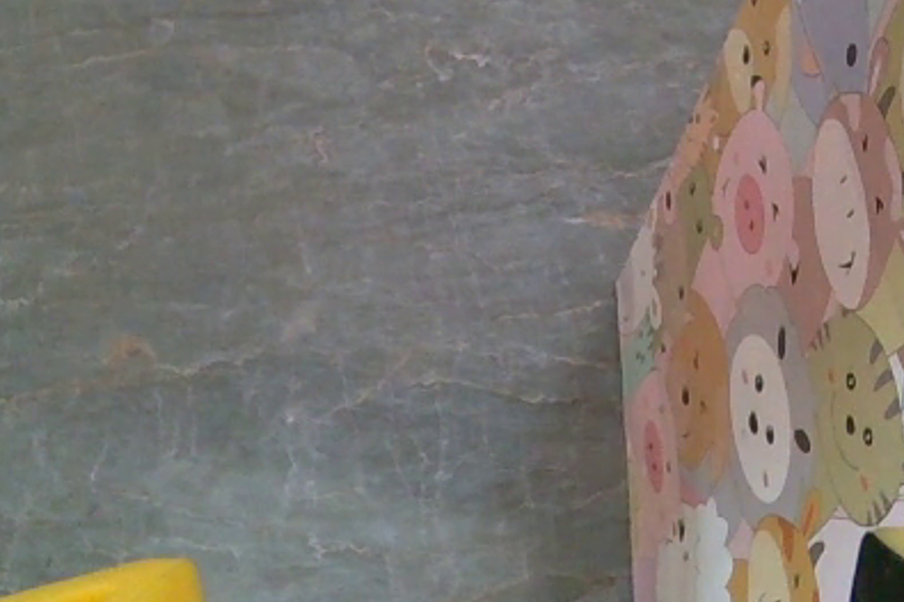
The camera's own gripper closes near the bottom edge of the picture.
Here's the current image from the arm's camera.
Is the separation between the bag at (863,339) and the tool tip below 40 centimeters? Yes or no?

Yes

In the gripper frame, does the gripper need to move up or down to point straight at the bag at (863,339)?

Down

